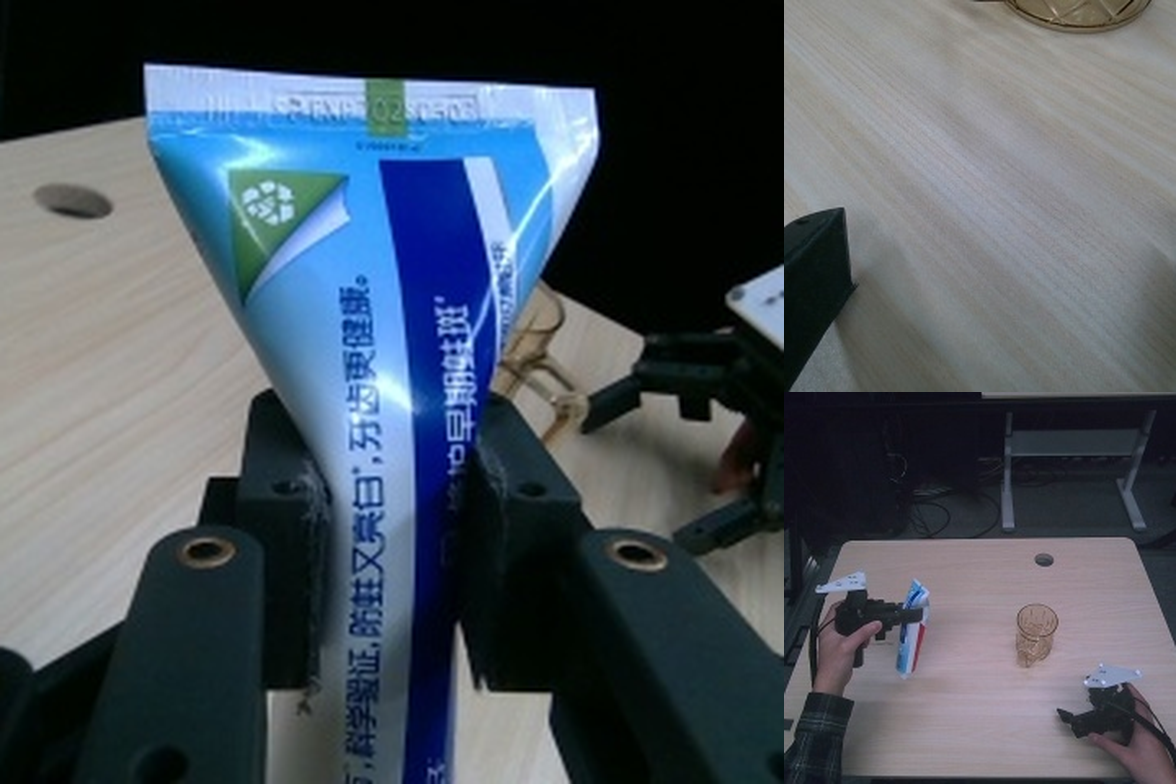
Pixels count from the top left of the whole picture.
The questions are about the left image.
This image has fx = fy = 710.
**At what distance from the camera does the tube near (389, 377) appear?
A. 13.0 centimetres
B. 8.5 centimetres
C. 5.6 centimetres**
B. 8.5 centimetres

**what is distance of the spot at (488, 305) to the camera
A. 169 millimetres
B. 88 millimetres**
B. 88 millimetres

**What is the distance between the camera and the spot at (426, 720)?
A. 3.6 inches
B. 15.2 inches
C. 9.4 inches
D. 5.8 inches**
A. 3.6 inches

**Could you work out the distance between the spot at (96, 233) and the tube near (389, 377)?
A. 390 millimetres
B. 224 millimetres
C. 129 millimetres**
A. 390 millimetres

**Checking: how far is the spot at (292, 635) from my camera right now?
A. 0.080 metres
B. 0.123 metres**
A. 0.080 metres

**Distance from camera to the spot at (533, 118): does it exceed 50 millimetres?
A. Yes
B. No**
A. Yes

